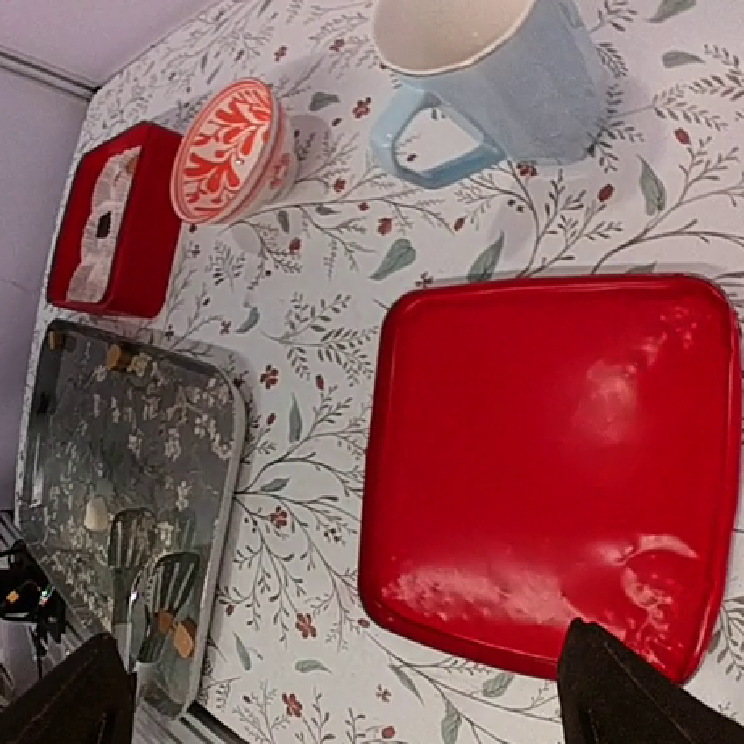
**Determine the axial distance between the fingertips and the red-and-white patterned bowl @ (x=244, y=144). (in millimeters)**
382mm

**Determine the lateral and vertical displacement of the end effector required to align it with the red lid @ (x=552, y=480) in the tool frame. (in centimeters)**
9.8cm right, 5.5cm down

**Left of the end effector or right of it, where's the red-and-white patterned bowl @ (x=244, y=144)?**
left

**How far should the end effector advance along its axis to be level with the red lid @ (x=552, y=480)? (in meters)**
0.136m

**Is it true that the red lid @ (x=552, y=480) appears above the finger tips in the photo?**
yes

